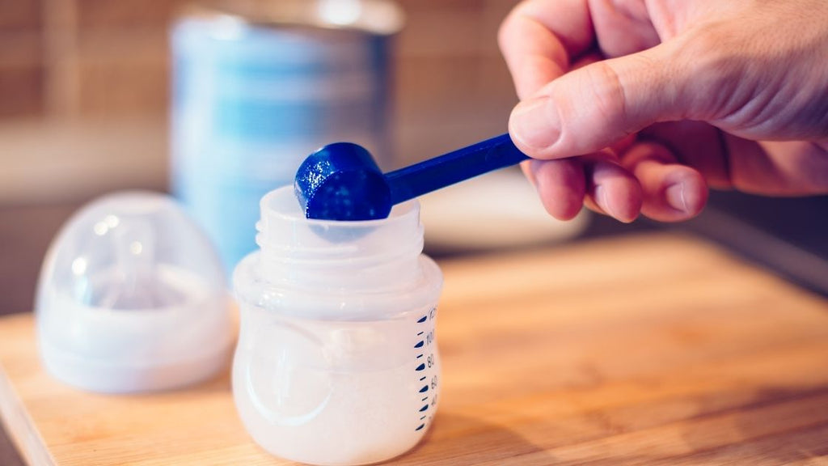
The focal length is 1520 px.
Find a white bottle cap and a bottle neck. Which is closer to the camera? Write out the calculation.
White bottle cap: pixel (133, 298), depth ≈ 51.6 cm
Bottle neck: pixel (339, 247), depth ≈ 45.0 cm
Compare the depths: 45.0 < 51.6
Answer: bottle neck
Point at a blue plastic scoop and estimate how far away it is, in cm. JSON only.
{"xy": [378, 191], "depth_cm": 45.5}
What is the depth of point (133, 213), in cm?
52.9
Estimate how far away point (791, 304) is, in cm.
60.7
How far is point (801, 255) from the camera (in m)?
0.664
